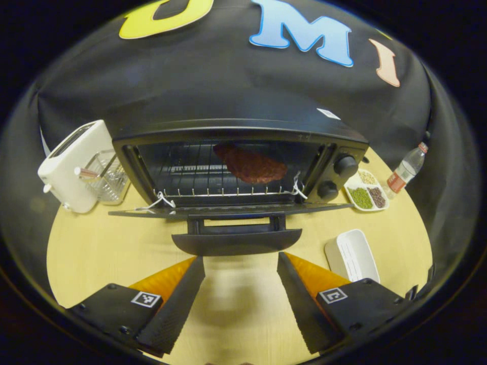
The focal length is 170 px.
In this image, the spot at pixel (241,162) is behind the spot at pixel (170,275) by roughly 16 cm.
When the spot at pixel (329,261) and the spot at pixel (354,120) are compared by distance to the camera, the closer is the spot at pixel (329,261).
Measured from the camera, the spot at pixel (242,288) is 19 cm away.
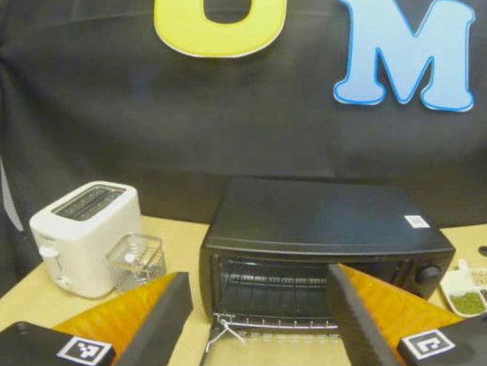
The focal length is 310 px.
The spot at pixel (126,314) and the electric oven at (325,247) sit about 29 cm from each other.
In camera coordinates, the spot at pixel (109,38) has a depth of 58 cm.
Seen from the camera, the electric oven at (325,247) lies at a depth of 36 cm.
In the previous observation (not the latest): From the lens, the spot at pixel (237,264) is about 22 cm away.
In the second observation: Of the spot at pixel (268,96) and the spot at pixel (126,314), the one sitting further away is the spot at pixel (268,96).
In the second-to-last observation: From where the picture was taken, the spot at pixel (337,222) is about 28 cm away.
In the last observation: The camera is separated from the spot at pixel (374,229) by 39 cm.
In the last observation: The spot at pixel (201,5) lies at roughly 53 cm from the camera.
